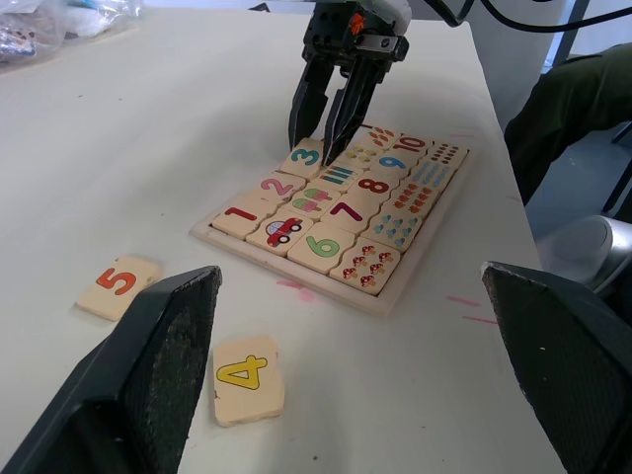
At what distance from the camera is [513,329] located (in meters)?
0.090

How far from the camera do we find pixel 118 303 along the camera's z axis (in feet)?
0.663

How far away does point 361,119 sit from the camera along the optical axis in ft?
1.012

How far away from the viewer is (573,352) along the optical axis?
6.8 centimetres

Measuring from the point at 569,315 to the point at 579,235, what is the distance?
0.437 metres

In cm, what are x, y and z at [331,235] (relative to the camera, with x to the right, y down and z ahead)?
(0.9, 0.2, 24.7)

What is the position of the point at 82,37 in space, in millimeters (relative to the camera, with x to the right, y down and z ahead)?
(-366, -302, 607)

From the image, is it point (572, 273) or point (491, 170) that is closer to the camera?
point (491, 170)

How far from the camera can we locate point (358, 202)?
0.898ft

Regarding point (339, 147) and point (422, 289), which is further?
point (339, 147)

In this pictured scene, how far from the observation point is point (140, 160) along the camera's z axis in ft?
1.093

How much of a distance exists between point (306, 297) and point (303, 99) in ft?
0.597

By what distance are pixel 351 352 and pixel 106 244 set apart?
169mm

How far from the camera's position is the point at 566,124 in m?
0.845

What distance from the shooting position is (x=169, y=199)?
285 mm

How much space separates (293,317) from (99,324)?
9.9cm

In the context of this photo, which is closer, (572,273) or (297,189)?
(297,189)
